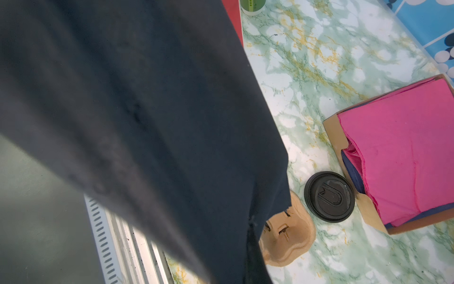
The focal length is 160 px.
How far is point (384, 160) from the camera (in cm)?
27.7
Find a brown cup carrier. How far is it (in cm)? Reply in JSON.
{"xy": [287, 238], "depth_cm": 28.1}
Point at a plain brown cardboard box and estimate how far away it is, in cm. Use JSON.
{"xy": [338, 139], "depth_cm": 31.2}
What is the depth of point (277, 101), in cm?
36.9
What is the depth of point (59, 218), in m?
0.36
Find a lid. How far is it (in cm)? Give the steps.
Pixel: (328, 192)
Endpoints: (317, 216), (341, 176)
Apparent span = √((341 − 317)² + (216 − 176)²) = 47 px
Actual span ≈ 8.6 cm
Distance from the camera = focal length × actual span ÷ apparent span = 160 × 8.6 ÷ 47 = 29.3 cm
